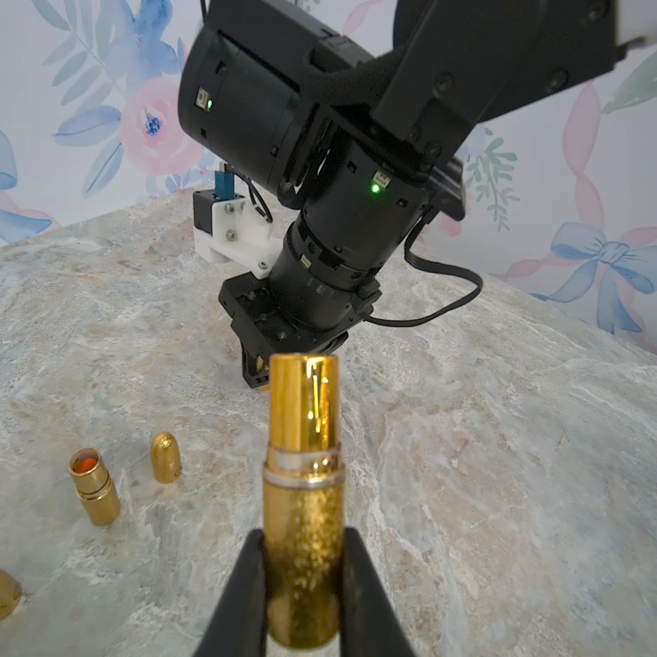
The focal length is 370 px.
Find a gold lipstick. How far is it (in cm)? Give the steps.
Position in the image: (302, 464)
Edge pixels: (264, 501), (343, 502)
Apparent span = sqrt((343 - 264)^2 + (502 - 501)^2) = 79 px
True span ≈ 1.6 cm
Distance = focal length * true span / apparent span = 370 * 1.6 / 79 = 7.5 cm
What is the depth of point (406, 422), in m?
0.33
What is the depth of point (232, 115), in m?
0.17
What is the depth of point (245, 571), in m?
0.07
